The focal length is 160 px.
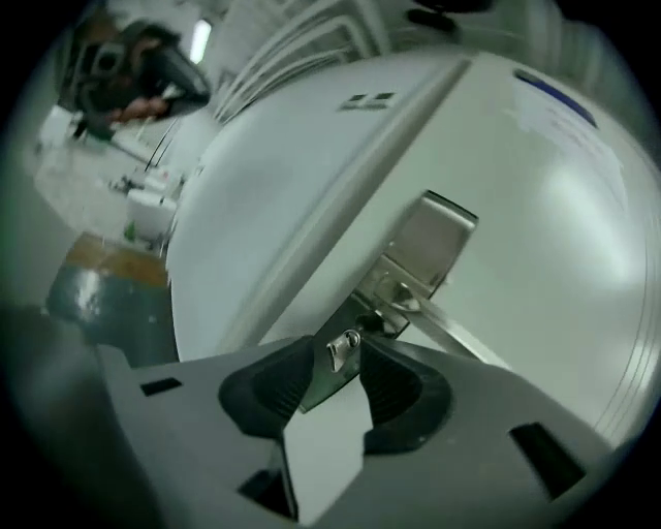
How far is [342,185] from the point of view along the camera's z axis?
10.59 inches

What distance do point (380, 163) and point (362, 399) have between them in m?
0.35

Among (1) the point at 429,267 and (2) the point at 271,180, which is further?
(2) the point at 271,180

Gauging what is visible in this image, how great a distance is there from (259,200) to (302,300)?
37.1 cm

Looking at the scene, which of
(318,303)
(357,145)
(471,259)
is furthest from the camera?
(357,145)

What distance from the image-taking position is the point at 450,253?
0.13 metres

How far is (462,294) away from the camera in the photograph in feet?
0.43

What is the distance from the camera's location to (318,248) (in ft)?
0.83

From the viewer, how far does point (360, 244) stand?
0.18 meters

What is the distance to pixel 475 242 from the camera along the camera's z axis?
0.431ft

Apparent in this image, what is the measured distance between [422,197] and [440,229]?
44 mm

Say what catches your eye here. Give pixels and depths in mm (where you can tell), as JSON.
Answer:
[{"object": "small silver key", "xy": [347, 343]}, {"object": "brushed-metal lock plate", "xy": [430, 243], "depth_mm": 145}]

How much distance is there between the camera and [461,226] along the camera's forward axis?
0.13 m

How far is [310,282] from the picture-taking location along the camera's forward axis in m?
0.20

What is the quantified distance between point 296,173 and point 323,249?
265 mm

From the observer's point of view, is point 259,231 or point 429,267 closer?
point 429,267

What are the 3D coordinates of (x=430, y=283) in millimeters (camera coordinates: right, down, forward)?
(97, 21, 138)

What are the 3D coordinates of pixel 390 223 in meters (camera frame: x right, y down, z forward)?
(0.068, -0.044, 0.171)
